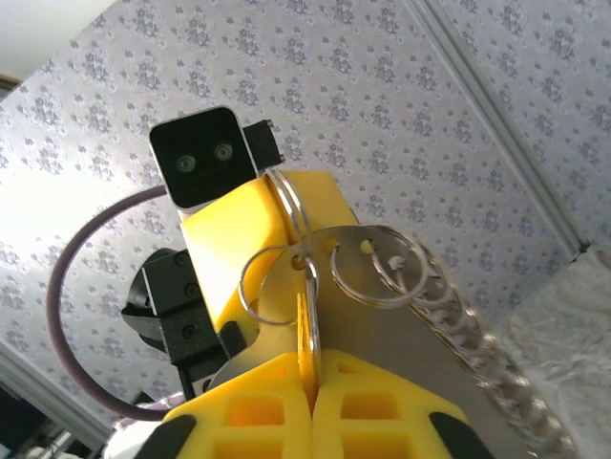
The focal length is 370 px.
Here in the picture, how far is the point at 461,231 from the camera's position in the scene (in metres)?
0.794

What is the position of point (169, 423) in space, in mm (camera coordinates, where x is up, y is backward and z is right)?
(-32, -62, -23)

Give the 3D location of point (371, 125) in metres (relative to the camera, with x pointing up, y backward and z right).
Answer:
(0.204, -0.728, 0.127)

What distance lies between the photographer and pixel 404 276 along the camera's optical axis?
0.102 m

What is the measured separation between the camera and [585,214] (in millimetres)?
755

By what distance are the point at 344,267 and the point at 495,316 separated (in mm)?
880

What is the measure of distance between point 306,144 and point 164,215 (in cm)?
30.2

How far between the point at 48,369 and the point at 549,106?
1047mm

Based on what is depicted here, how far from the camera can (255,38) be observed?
67.1cm

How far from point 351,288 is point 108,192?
0.700 metres

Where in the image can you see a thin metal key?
(307, 320)

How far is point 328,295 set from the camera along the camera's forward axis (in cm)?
9.8

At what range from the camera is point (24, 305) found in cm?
69.7

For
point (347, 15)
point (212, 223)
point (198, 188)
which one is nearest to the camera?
point (212, 223)

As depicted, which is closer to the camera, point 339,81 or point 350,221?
point 350,221

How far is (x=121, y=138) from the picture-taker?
66.9 cm

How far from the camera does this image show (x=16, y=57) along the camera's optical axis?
2.360 m

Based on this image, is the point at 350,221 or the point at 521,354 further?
the point at 521,354

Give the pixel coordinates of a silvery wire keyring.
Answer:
(377, 302)
